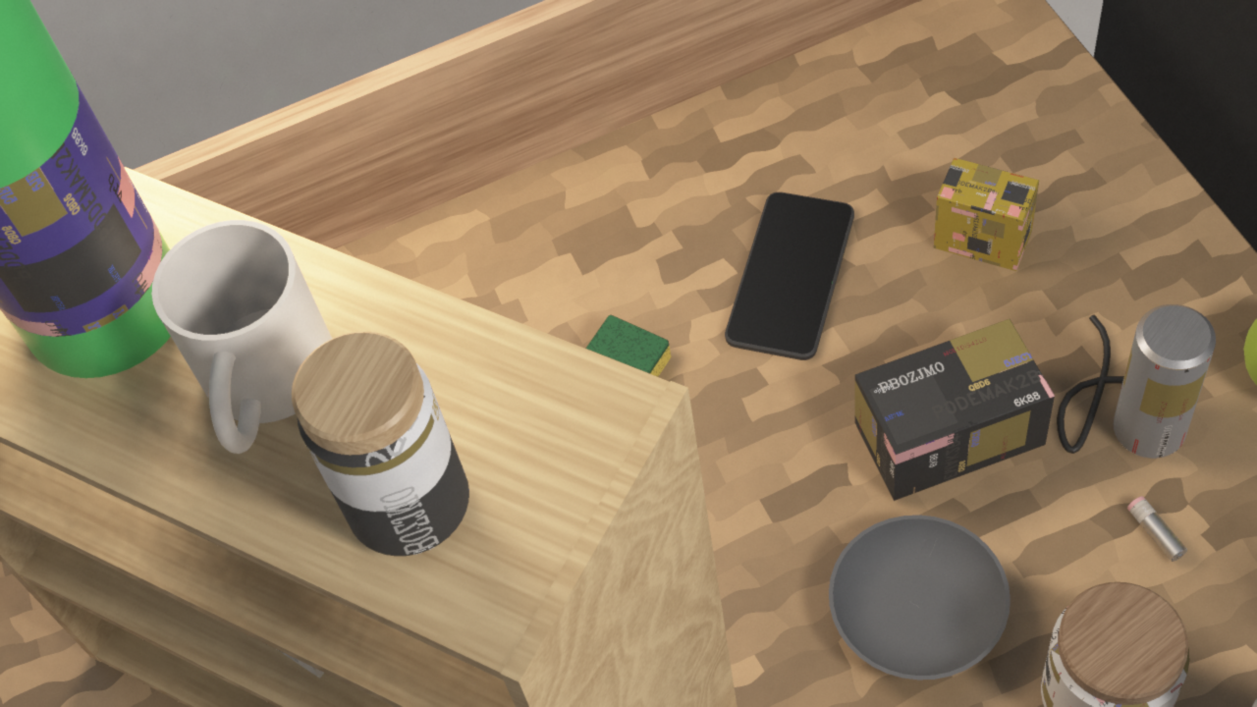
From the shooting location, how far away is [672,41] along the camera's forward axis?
1472 millimetres

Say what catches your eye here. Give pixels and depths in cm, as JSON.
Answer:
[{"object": "jar", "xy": [1116, 650], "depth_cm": 112.7}, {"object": "phone", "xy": [790, 276], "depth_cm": 141.8}]

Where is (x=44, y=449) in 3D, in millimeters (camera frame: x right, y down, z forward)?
(-294, 48, 889)

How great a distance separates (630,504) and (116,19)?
2.178m

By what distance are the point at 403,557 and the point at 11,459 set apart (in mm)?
349

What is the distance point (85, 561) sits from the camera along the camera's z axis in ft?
3.877

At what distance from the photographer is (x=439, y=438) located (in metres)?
0.782

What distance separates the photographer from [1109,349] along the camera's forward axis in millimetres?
1355

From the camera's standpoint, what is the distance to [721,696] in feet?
3.854

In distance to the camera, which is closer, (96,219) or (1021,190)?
(96,219)

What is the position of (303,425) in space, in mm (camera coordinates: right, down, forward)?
(-137, 31, 747)

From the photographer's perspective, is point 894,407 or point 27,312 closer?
point 27,312

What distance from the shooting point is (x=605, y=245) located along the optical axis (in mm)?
1464

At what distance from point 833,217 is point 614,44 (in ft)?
0.749

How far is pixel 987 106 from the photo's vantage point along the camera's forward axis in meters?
1.499

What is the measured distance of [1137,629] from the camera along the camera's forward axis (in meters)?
1.132

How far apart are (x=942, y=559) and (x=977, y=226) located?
0.273m
